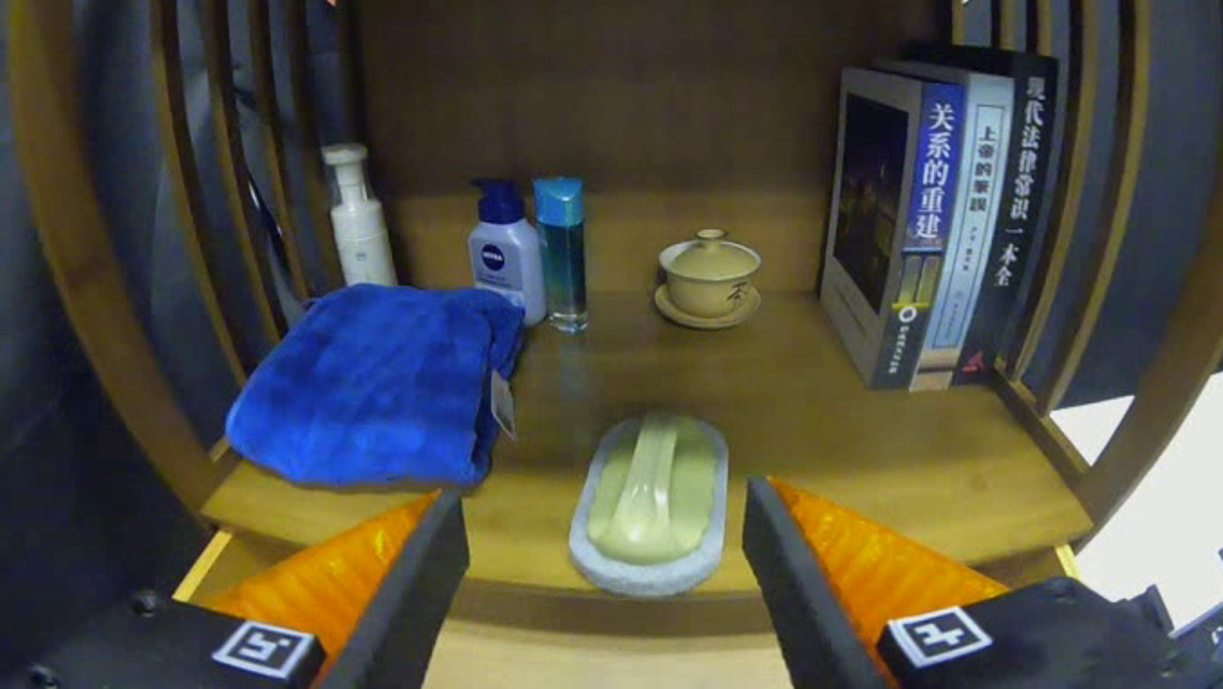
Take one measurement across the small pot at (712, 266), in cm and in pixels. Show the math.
Physical size ≈ 8.5 cm
Edge pixels: (669, 296), (754, 251)
Size in the image = √((754 - 669)² + (296 - 251)²) = 96 px
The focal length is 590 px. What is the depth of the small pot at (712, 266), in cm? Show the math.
Distance = focal length · physical size / size in the image = 590 · 8.5 / 96 = 52.2 cm
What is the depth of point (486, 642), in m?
0.329
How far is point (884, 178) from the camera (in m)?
0.390
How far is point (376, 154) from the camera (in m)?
0.556
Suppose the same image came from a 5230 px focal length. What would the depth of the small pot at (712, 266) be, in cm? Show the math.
Distance = focal length · physical size / size in the image = 5230 · 8.5 / 96 = 463.1 cm
